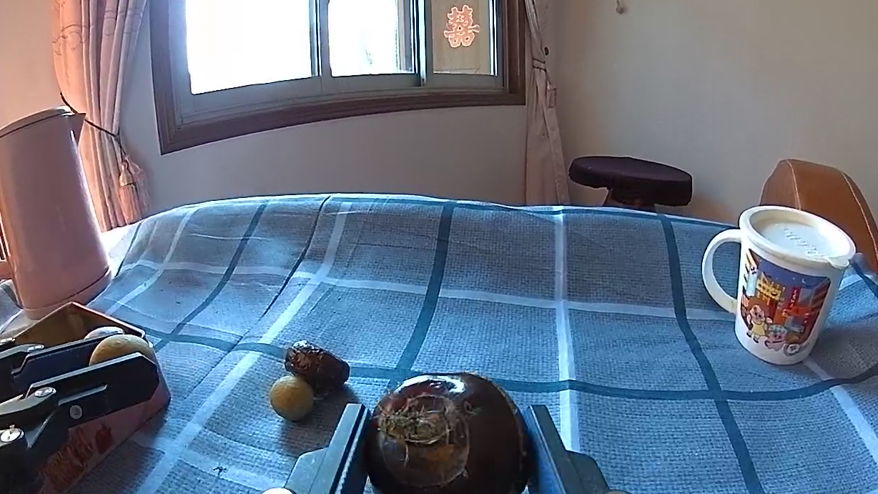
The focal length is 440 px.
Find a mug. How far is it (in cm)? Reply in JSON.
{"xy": [793, 253], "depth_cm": 21.8}
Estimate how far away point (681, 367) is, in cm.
26.9
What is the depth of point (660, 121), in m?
1.996
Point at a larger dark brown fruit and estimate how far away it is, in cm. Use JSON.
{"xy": [447, 447], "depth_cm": 9.6}
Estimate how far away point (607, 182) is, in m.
1.816
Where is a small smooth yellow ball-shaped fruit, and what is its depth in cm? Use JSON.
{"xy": [292, 398], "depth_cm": 23.1}
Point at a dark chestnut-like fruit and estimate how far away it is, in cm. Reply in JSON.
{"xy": [308, 359], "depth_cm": 24.5}
